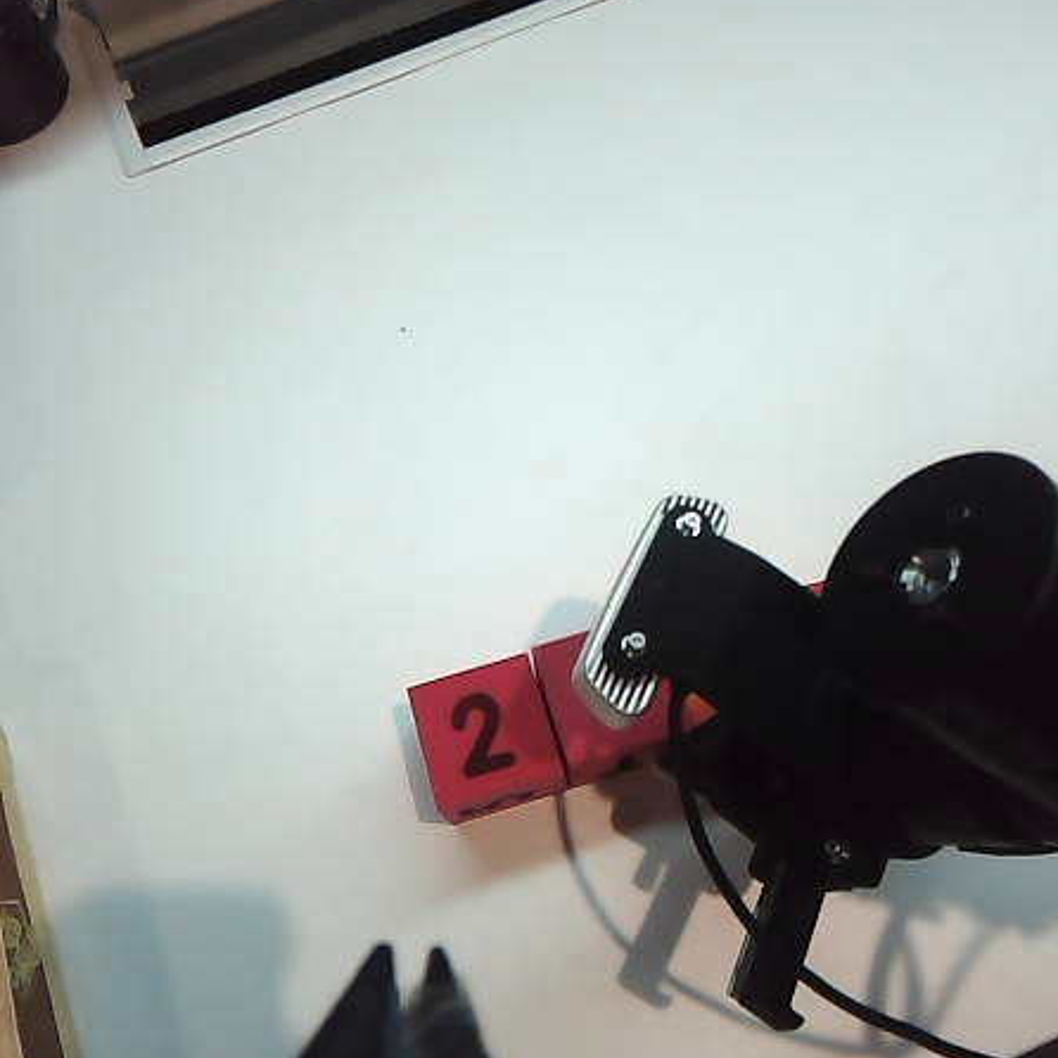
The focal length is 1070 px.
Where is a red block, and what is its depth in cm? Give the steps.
Position in the image: (482, 722)
Edges: (466, 673), (506, 805)
Apparent size = sqrt((506 - 466)^2 + (805 - 673)^2) = 138 px
Physical size ≈ 5.3 cm
Depth = focal length * physical size / apparent size = 1070 * 5.3 / 138 = 41.1 cm
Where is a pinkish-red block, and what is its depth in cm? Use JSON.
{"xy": [594, 746], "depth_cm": 41.3}
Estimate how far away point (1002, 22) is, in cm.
58.4
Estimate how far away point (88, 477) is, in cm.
52.6
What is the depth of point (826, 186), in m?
0.556
